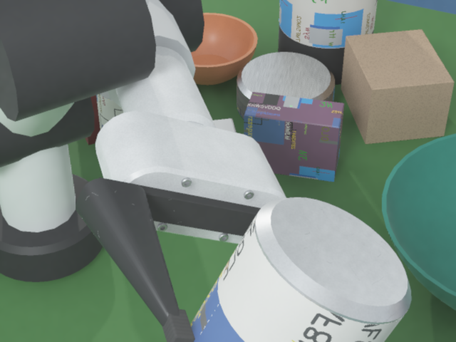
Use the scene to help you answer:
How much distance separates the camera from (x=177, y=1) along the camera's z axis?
1.805 ft

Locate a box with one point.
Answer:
(395,86)

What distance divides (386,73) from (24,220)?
0.318 meters

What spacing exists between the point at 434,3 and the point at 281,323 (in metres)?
2.342

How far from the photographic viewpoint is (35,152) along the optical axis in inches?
23.43

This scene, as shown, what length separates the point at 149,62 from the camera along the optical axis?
0.466m

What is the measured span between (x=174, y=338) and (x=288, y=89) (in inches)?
17.69

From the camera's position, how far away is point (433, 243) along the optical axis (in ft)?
2.195

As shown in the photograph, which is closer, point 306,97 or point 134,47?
point 134,47

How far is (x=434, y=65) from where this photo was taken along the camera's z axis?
0.759 metres

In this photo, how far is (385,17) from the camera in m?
0.929

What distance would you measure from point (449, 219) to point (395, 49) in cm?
17.0

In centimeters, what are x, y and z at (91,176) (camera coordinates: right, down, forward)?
(-11.1, 0.4, 74.0)

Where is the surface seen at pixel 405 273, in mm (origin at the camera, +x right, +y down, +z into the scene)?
(67, 39, 346)

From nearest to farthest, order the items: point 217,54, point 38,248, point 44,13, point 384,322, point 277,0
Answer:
point 384,322 → point 44,13 → point 38,248 → point 217,54 → point 277,0

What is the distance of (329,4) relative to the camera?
0.783 meters

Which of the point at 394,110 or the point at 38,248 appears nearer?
the point at 38,248

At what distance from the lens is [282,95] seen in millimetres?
766
